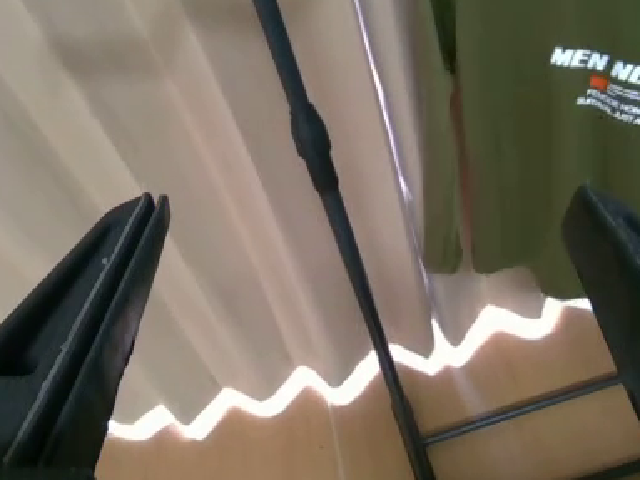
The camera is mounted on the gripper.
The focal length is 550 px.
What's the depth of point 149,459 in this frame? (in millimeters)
about 1271 mm

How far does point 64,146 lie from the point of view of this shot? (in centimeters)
about 76.1 cm

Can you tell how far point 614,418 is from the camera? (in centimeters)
about 104.0 cm

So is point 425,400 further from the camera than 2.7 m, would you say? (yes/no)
no

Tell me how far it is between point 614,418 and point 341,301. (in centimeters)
about 57.5 cm

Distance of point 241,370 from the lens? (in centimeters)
about 117.8 cm

